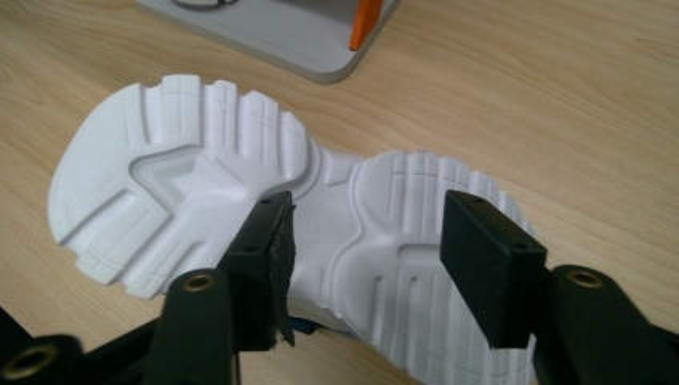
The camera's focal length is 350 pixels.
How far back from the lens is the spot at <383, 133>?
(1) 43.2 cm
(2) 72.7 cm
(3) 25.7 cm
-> (3) 25.7 cm
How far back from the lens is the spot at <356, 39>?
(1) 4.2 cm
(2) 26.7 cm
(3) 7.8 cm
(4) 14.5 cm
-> (2) 26.7 cm
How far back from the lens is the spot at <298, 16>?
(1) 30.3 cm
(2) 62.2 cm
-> (1) 30.3 cm
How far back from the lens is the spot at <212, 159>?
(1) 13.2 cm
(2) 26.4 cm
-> (1) 13.2 cm
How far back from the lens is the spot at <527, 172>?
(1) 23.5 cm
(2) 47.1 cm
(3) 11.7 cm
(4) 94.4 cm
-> (1) 23.5 cm
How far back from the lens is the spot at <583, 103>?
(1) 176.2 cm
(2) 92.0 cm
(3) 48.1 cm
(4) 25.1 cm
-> (4) 25.1 cm
